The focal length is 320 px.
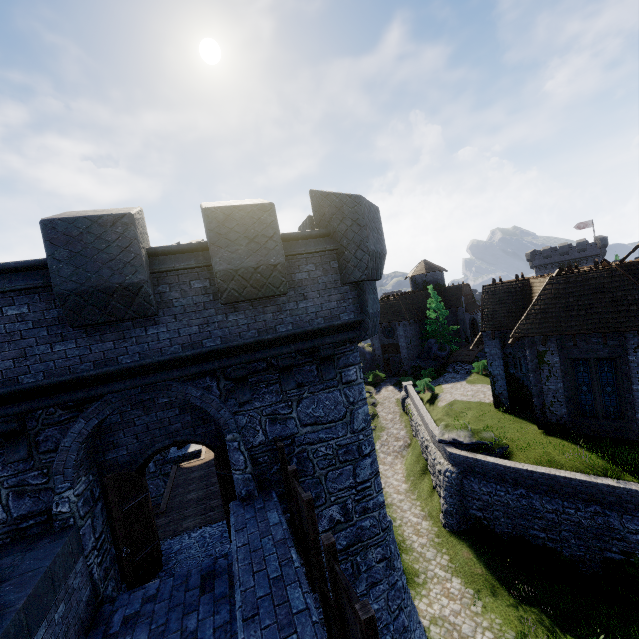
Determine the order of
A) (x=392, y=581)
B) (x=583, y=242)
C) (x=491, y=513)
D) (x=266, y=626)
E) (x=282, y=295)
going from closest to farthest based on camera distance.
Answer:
(x=266, y=626) → (x=282, y=295) → (x=392, y=581) → (x=491, y=513) → (x=583, y=242)

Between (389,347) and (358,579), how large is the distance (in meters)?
36.1

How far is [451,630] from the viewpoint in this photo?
1380cm

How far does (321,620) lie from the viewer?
7520mm

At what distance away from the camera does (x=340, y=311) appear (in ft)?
23.7

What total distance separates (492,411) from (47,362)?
25393 mm

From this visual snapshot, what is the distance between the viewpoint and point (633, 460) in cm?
1528

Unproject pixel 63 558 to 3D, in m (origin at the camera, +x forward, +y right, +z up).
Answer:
(5.32, -4.26, -3.98)

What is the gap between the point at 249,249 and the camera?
20.1ft

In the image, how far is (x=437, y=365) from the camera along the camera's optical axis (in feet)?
127

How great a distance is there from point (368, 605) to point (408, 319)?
38552 mm

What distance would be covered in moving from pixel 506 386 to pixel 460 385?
25.6ft

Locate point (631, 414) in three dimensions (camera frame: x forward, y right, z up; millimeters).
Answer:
(16547, 16159, -4938)

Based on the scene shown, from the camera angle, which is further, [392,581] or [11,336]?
[392,581]

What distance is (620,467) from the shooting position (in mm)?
15156

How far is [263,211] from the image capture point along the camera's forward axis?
6.22m

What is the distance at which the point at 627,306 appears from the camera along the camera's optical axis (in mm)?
16203

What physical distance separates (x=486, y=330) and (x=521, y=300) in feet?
10.1

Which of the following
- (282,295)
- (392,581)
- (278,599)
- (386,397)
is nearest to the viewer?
(278,599)

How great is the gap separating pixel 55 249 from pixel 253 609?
6.12 metres

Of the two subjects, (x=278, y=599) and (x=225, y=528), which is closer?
(x=278, y=599)

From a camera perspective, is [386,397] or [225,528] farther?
[386,397]

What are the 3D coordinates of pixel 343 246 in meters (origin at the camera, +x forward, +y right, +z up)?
(7.11, 0.54, 1.63)
